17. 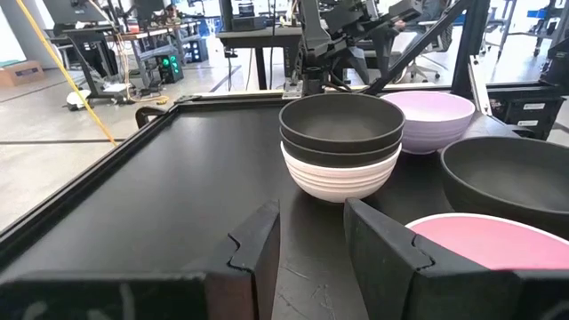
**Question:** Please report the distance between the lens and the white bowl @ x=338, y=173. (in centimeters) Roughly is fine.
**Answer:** 31 cm

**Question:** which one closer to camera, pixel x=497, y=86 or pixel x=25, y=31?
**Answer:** pixel x=497, y=86

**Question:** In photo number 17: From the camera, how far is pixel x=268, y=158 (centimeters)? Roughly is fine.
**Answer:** 50 cm

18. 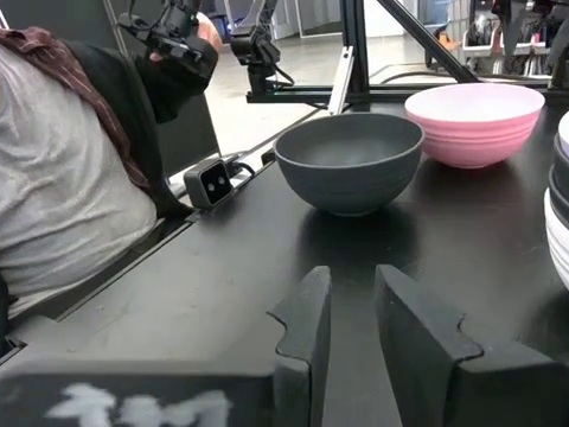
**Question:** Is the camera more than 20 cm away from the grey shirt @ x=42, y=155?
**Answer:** yep

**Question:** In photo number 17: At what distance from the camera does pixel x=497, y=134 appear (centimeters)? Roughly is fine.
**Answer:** 51 cm

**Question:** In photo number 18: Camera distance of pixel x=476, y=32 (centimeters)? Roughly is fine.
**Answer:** 197 cm

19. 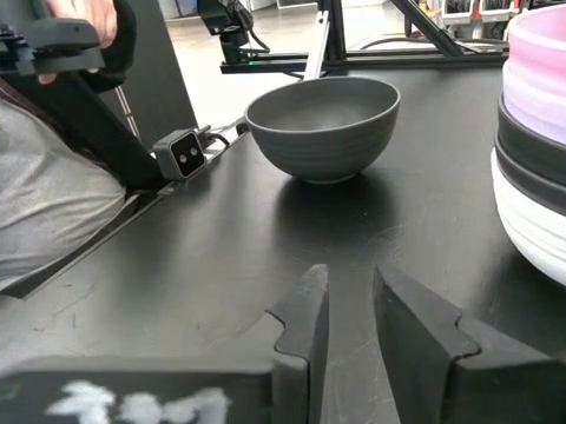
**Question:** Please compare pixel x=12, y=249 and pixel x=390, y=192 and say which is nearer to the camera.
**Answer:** pixel x=390, y=192

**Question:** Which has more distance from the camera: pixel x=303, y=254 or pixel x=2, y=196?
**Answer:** pixel x=2, y=196

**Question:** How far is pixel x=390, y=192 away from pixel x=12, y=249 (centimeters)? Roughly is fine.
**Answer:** 44 cm

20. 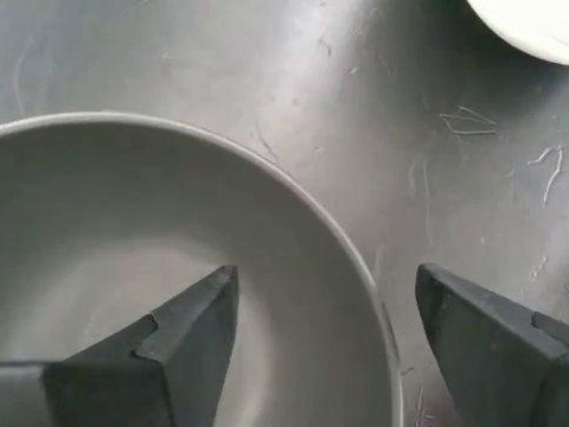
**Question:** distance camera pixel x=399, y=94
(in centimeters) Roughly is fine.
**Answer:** 19 cm

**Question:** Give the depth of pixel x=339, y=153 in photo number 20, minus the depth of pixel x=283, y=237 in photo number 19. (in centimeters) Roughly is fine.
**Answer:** -14 cm

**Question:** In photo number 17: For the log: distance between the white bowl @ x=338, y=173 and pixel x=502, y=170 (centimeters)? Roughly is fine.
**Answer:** 21 cm

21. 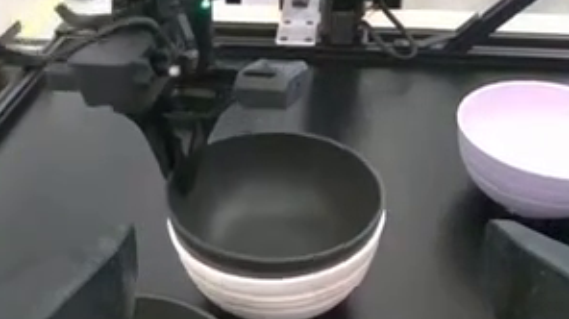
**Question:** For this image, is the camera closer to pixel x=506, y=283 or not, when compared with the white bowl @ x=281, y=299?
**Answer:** yep

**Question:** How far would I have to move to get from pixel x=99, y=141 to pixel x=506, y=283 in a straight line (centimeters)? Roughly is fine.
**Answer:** 58 cm

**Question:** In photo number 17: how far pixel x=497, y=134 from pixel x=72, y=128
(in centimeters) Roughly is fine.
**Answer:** 383 cm

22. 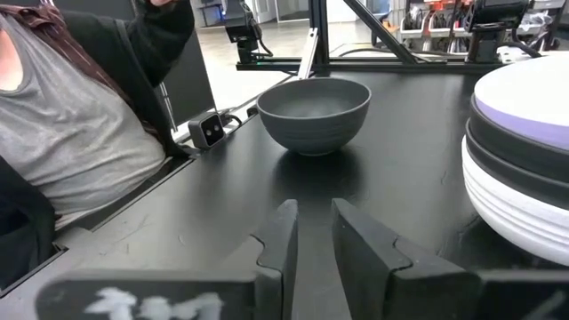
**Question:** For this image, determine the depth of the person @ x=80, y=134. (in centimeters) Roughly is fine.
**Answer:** 46 cm

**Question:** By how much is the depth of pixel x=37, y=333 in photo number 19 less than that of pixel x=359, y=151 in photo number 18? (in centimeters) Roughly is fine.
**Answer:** 15 cm

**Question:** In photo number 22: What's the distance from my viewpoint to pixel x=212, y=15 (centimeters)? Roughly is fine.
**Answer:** 474 cm

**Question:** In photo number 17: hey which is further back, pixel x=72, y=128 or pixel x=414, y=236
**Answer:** pixel x=72, y=128

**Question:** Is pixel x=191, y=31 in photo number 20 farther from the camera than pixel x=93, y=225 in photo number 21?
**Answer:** nope

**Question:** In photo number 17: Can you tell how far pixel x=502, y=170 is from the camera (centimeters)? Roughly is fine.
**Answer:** 34 cm

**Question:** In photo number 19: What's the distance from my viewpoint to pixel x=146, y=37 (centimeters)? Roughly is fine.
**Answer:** 253 cm

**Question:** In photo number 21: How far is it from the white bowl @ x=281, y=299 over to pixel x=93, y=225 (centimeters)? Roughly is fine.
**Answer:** 22 cm

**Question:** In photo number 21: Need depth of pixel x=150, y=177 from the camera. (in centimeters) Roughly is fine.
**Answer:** 59 cm

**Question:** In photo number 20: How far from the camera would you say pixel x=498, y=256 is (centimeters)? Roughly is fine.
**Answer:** 19 cm

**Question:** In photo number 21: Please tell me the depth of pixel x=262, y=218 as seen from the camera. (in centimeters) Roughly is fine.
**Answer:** 49 cm

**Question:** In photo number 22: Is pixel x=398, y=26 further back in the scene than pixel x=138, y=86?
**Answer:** yep

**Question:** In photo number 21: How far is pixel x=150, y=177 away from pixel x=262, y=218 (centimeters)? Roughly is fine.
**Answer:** 15 cm

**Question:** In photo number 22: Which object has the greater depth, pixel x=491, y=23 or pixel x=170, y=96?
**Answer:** pixel x=170, y=96

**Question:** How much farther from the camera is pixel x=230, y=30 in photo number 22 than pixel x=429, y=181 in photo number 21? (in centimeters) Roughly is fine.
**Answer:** 22 cm

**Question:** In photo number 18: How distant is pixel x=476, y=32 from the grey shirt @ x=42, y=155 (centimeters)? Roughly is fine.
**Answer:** 218 cm

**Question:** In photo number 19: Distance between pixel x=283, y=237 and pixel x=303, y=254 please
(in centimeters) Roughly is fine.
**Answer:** 3 cm

